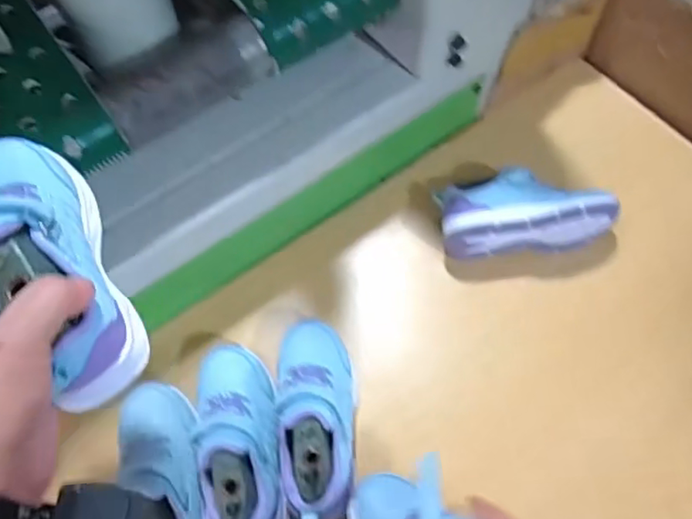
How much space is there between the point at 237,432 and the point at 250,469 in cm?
3.2

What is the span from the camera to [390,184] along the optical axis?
0.701 metres

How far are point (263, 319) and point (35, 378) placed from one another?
1.264ft

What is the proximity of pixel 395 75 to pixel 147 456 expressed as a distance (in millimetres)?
428

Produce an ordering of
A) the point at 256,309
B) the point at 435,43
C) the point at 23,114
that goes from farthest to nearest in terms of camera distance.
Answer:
1. the point at 256,309
2. the point at 435,43
3. the point at 23,114

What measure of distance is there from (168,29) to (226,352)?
0.325 metres

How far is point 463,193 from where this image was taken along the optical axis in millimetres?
642

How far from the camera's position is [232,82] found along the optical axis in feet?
1.641

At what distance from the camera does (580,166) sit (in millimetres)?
692

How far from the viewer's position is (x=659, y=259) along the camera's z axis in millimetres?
624

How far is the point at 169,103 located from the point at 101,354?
237mm

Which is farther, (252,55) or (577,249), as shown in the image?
(577,249)

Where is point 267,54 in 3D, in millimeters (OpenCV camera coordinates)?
(-67, -174, 501)

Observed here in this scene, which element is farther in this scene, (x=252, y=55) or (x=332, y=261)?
(x=332, y=261)

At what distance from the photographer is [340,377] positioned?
56.5 centimetres

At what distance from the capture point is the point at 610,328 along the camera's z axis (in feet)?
2.027

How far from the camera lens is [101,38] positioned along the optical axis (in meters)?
0.545

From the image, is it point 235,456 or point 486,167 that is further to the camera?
point 486,167

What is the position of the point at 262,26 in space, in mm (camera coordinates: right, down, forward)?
(-69, -194, 492)

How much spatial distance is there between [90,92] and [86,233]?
151 mm

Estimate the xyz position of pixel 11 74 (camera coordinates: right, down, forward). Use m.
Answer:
(-0.271, -0.150, 0.476)

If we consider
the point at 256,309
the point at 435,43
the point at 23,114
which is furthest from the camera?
the point at 256,309

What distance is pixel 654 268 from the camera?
62.3 cm
